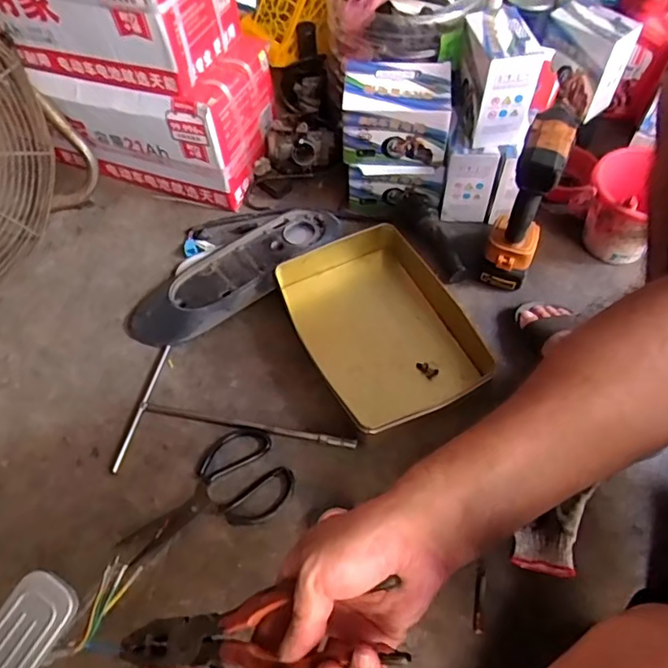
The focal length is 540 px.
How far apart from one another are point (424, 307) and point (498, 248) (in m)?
0.141

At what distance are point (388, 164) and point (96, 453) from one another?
2.000 ft

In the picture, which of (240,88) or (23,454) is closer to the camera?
(23,454)

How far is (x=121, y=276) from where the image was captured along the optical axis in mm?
911

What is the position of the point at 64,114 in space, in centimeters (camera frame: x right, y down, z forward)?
(-45.8, -37.2, 93.3)

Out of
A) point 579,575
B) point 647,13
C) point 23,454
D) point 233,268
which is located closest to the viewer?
point 579,575

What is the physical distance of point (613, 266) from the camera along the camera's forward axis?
2.937ft

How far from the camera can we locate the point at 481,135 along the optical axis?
825mm

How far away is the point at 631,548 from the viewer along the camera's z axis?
63.8 cm

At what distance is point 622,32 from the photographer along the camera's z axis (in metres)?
0.845

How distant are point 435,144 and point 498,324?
29.6 centimetres

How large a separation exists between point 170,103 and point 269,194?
226 mm

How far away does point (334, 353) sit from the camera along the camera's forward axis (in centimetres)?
78.9

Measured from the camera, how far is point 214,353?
81.3cm

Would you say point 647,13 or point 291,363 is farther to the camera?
point 647,13

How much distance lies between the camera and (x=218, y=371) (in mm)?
796

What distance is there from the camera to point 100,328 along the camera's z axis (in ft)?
2.781

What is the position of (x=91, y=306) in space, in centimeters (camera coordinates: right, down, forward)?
(-38.7, -4.3, 87.4)

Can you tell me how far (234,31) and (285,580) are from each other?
2.901ft

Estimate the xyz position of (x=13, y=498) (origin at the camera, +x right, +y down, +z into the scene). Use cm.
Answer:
(-41.0, 21.1, 70.0)

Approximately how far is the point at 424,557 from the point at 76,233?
890 millimetres

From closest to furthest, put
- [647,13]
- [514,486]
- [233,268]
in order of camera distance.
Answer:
[514,486], [233,268], [647,13]

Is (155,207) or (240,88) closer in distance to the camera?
(240,88)
